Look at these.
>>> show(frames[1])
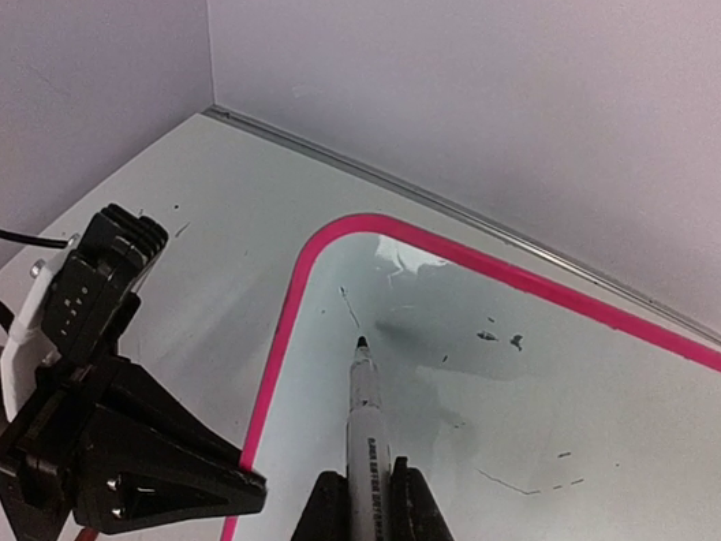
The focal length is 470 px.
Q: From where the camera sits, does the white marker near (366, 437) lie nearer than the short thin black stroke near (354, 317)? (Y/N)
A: Y.
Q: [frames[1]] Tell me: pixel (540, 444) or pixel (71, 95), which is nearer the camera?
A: pixel (540, 444)
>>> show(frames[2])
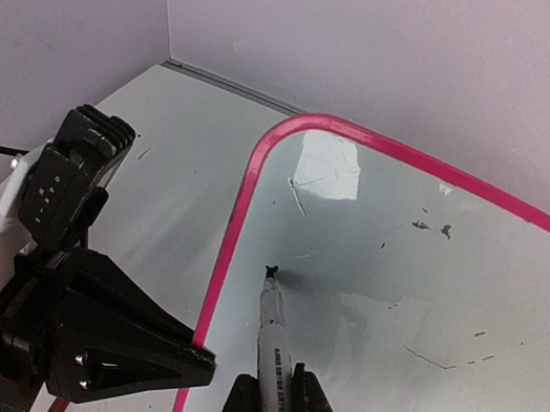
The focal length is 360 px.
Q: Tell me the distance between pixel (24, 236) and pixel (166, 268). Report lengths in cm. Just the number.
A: 24.8
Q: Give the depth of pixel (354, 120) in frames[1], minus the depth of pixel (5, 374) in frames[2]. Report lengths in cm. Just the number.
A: 48.6
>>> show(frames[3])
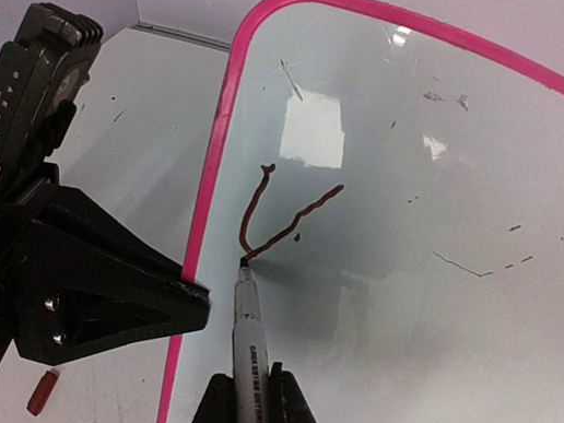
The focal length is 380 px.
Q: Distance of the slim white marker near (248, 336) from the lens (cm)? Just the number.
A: 10.8
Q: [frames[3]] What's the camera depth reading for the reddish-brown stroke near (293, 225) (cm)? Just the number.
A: 13.9
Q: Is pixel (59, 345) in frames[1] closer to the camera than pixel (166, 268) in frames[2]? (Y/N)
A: Y.
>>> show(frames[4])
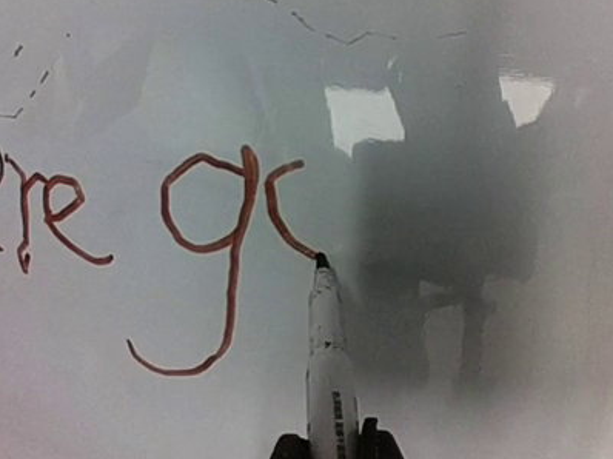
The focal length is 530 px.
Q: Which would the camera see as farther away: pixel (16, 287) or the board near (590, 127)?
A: pixel (16, 287)
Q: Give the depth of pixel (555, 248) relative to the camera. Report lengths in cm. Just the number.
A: 12.4
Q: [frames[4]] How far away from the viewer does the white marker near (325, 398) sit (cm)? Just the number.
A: 9.8
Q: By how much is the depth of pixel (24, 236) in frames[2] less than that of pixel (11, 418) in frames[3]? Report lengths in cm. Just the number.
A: 10.0
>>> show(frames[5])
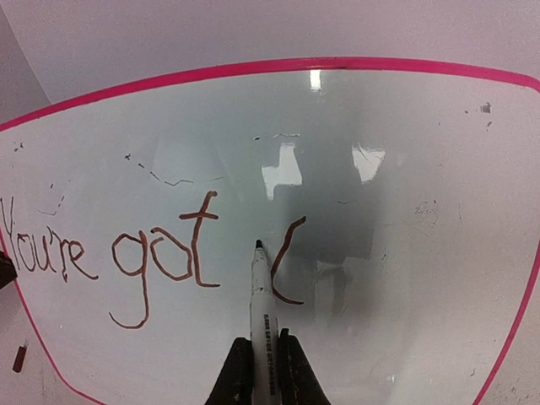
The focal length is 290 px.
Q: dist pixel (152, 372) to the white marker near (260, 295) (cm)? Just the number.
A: 16.0
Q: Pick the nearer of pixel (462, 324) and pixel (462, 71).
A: pixel (462, 71)
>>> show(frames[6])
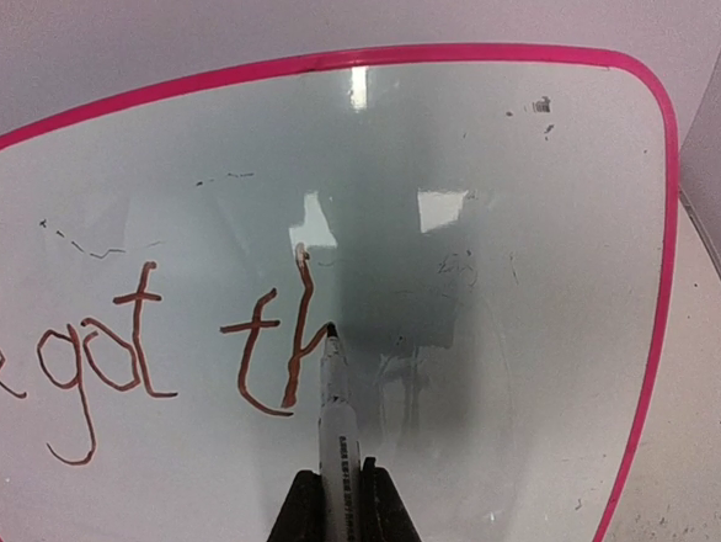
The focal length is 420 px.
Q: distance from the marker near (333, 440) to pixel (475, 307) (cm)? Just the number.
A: 6.6
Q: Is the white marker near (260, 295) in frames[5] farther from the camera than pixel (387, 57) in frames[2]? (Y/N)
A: N.
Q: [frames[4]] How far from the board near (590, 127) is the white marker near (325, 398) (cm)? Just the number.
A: 8.6
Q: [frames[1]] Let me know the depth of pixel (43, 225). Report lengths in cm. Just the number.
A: 50.6
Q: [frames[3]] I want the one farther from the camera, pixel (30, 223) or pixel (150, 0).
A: pixel (150, 0)
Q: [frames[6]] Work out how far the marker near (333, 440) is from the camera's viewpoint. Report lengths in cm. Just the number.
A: 9.6
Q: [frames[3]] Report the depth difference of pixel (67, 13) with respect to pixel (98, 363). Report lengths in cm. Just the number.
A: -18.1
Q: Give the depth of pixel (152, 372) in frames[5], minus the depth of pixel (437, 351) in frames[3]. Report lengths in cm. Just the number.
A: 5.3
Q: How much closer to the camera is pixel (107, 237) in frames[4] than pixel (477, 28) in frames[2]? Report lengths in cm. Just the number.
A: 19.8
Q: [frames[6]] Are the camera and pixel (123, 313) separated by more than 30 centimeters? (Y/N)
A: N.
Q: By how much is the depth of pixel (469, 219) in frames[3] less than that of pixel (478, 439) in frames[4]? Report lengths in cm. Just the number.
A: 2.8
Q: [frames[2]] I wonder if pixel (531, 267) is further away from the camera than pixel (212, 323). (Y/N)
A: N.
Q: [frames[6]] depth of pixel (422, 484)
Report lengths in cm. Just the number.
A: 15.7
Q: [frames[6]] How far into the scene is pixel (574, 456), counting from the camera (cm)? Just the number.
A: 15.1
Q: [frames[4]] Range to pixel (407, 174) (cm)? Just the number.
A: 12.8
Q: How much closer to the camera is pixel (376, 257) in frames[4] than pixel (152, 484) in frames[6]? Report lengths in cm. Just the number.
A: 2.8
